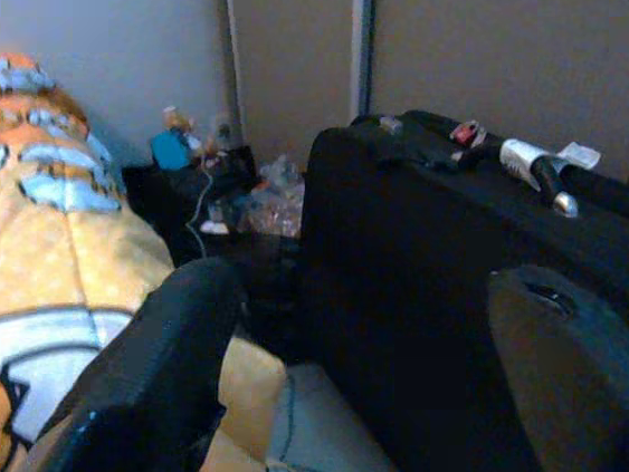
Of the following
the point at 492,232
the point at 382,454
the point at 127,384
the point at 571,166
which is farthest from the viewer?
the point at 382,454

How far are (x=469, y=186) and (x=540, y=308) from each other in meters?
0.504

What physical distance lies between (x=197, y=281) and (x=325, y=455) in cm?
89.1

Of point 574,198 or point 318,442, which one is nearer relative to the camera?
point 574,198

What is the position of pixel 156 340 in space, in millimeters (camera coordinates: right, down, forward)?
(-23, 16, 68)

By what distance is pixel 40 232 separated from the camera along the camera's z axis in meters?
0.444

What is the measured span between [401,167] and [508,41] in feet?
1.019

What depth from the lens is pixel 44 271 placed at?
0.393m

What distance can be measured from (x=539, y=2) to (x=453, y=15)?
162 mm

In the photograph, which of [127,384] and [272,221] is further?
[272,221]

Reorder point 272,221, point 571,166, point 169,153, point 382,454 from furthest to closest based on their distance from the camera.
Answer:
point 169,153 → point 272,221 → point 382,454 → point 571,166

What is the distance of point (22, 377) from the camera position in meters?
0.318

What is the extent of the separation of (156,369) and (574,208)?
0.541 m

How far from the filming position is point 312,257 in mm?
900

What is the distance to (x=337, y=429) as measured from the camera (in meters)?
0.912

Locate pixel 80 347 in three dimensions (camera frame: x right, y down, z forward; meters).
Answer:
(-0.171, 0.082, 0.339)

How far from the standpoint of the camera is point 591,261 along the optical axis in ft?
1.393

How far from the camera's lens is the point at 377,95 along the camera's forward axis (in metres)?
1.017

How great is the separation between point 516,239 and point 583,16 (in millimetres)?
369

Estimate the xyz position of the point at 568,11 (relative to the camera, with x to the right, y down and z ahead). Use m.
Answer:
(0.354, -0.313, 0.636)

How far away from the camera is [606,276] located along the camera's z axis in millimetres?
409

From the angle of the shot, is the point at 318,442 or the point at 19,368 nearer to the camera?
the point at 19,368

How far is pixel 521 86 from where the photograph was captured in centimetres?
72.8
